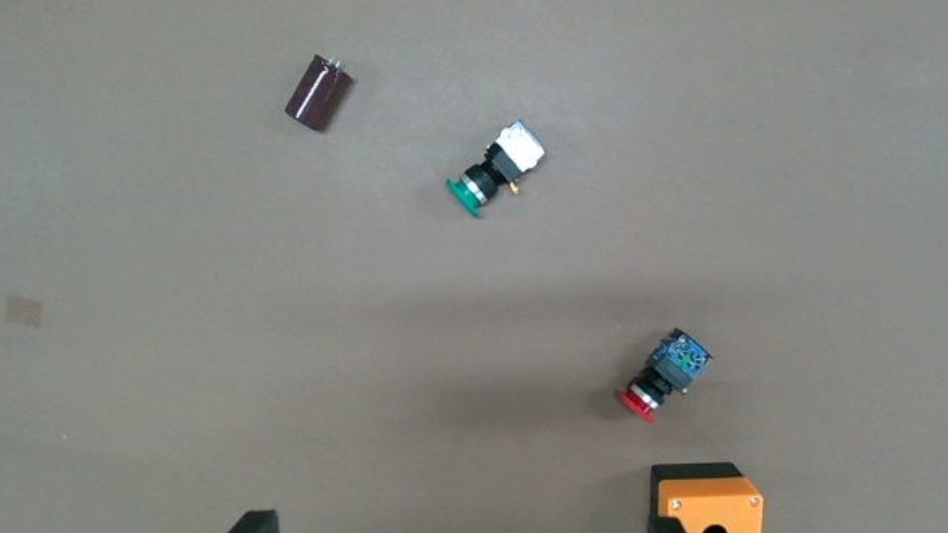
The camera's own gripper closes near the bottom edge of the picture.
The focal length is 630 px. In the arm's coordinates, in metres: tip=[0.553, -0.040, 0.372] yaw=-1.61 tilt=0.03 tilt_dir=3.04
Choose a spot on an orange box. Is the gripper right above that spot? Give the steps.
Orange box: pixel (709, 519)
Spot straight below the gripper: (493, 307)
Error right in the image ~ 0.174 m
Error up in the image ~ -0.168 m
Image right, in the arm's axes = (cos(yaw), sin(yaw)) = (cos(-1.61), sin(-1.61)) = (-0.039, -0.999)
Image up, in the arm's axes = (-sin(yaw), cos(yaw)) = (0.999, -0.039)
Move = error right * image right + error up * image up = 0.174 * (-0.039, -0.999) + (-0.168) * (0.999, -0.039) = (-0.175, -0.167) m
New position = tip + move = (0.553, -0.040) + (-0.175, -0.167) = (0.378, -0.207) m
Distance to move = sqrt((-0.175)**2 + (-0.167)**2) = 0.242 m
Lined up (within 0.02 m)? 0.242 >= 0.02, so no
